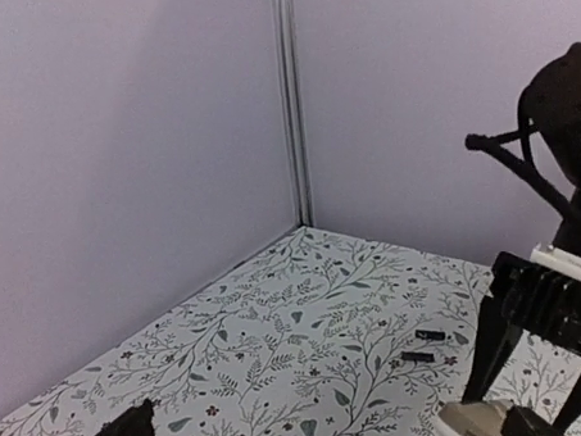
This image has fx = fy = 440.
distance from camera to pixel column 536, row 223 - 70.2 centimetres
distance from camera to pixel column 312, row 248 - 87.3 centimetres
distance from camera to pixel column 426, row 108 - 75.5 centimetres
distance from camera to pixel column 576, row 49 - 19.5 centimetres
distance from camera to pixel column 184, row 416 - 49.9 centimetres
